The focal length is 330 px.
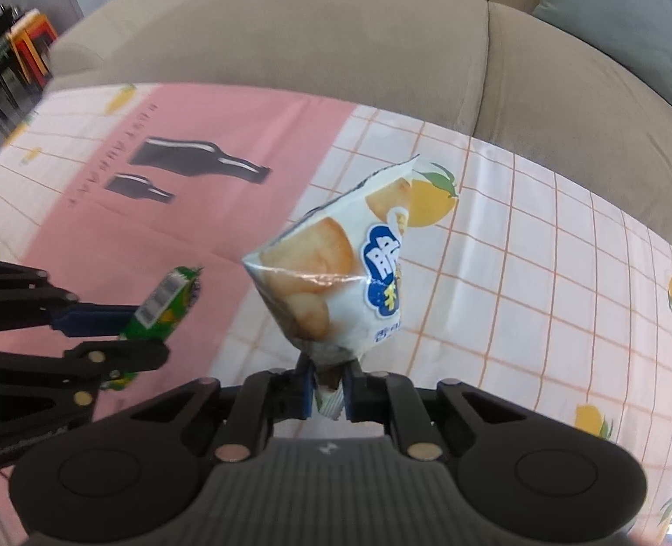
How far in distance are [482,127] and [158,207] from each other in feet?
1.146

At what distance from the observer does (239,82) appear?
351 mm

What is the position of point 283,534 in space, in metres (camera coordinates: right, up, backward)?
(-0.008, -0.039, -0.037)

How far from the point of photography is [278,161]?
274 millimetres

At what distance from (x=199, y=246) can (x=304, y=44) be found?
341mm

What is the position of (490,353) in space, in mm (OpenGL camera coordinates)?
(102, -52, -195)

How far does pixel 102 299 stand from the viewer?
8.50 inches

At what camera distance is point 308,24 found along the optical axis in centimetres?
41.0

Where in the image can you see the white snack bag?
(347, 265)

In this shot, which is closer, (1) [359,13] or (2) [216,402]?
(2) [216,402]

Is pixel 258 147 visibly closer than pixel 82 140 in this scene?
Yes

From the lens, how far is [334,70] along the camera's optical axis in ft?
1.144

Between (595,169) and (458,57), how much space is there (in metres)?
0.251

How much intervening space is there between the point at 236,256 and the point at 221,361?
7.7cm

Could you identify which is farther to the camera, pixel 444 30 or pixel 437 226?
pixel 444 30

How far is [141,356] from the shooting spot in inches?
5.43

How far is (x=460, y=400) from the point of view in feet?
0.241

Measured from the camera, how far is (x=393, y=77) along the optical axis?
34.3 centimetres
